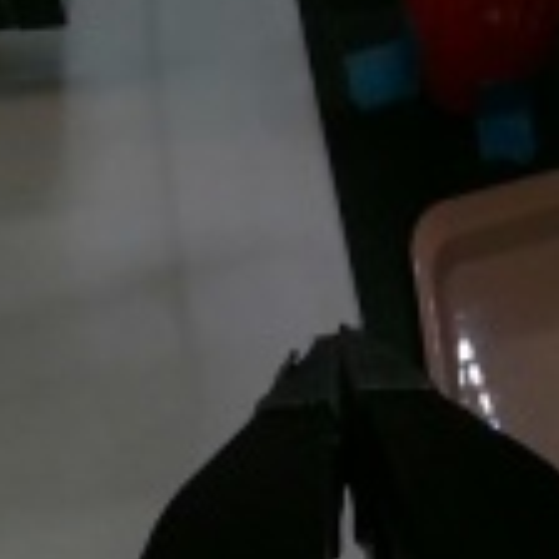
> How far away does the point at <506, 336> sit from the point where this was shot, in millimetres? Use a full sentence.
From the lens, the point at <506, 336> is about 309 millimetres away.
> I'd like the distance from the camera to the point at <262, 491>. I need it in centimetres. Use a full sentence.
The camera sees the point at <262, 491> at a depth of 9.0 centimetres.
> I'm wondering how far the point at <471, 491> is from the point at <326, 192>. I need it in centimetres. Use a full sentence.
The Euclidean distance from the point at <326, 192> to the point at <471, 491> measures 25.1 centimetres.
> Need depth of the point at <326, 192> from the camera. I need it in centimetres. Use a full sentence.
The point at <326, 192> lies at roughly 33.5 centimetres from the camera.
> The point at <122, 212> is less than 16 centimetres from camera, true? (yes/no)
No.
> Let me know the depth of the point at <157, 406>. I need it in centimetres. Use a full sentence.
Along the camera's viewing axis, the point at <157, 406> is 30.3 centimetres out.
